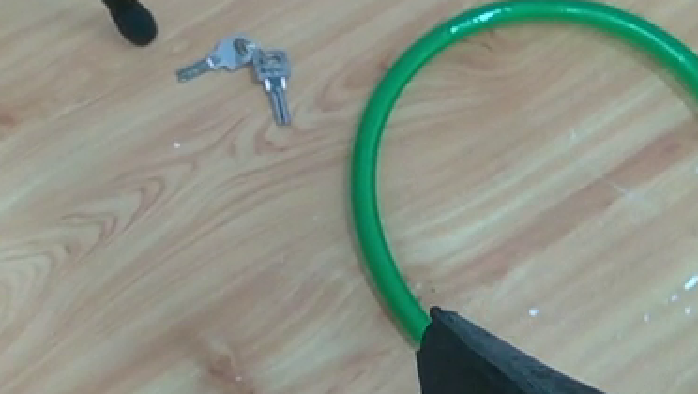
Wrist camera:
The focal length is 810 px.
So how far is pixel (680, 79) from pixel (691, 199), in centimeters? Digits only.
6.1
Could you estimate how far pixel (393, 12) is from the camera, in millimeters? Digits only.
433
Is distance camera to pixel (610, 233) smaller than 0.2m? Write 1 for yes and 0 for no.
0
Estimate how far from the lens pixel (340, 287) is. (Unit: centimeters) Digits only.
38.1
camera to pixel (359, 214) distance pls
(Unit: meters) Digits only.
0.385
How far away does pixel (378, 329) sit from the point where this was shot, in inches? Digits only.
14.8
